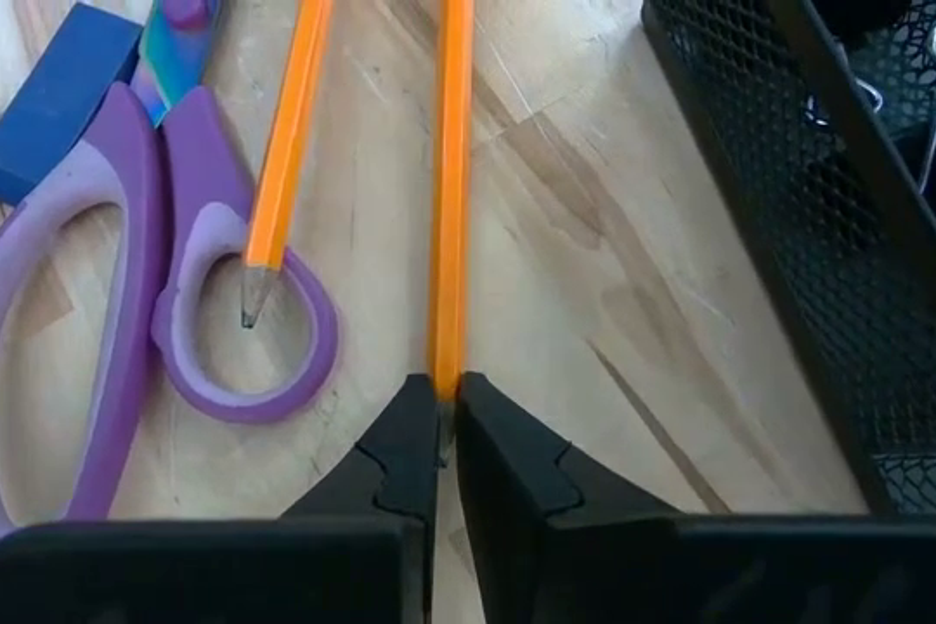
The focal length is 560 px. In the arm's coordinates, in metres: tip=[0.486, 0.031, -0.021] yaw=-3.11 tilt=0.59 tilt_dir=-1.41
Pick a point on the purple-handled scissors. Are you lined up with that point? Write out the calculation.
Purple-handled scissors: pixel (111, 330)
Where the gripper would land: (457, 407)
Gap right in the image: about -0.064 m
Gap up in the image: about 0.014 m
Image right, in the arm's axes = (cos(yaw), sin(yaw)) = (cos(-3.11), sin(-3.11)) = (-1.000, -0.032)
Image up, in the arm's axes = (-sin(yaw), cos(yaw)) = (0.032, -1.000)
Move = gap right * image right + gap up * image up = -0.064 * (-1.000, -0.032) + 0.014 * (0.032, -1.000) = (0.064, -0.012) m
Goal = tip + move = (0.486, 0.031) + (0.064, -0.012) = (0.550, 0.019) m
Length of the move = sqrt(0.064^2 + (-0.012)^2) = 0.065 m
Lined up (within 0.02 m)? 0.065 >= 0.02, so no
